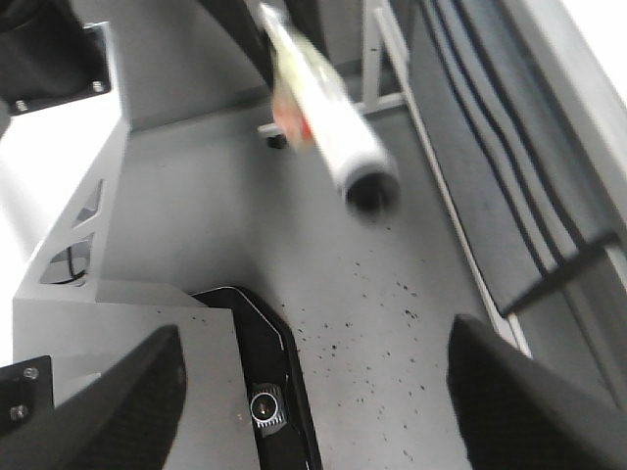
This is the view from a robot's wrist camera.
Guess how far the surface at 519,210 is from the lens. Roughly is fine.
roughly 0.48 metres
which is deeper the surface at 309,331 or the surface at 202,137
the surface at 202,137
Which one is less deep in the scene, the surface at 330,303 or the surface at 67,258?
the surface at 67,258
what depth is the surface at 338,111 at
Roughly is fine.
roughly 0.13 metres
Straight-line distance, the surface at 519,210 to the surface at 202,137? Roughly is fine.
roughly 0.97 metres
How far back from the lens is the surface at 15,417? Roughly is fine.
roughly 0.33 metres
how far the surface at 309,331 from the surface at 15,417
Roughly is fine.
roughly 0.78 metres
